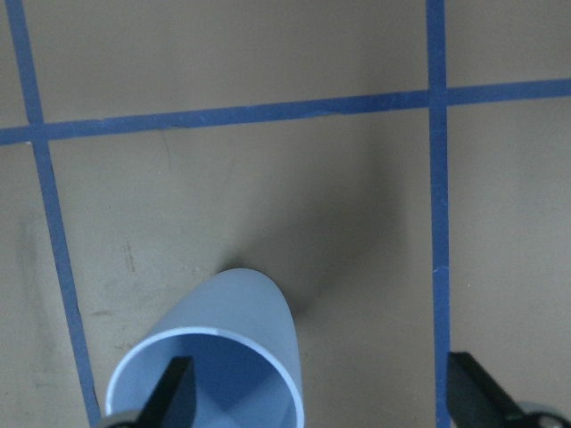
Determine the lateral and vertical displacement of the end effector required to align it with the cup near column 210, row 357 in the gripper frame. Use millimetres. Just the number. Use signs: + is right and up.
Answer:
[-57, -34]
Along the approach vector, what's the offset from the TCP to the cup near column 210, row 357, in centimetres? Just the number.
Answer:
7.6
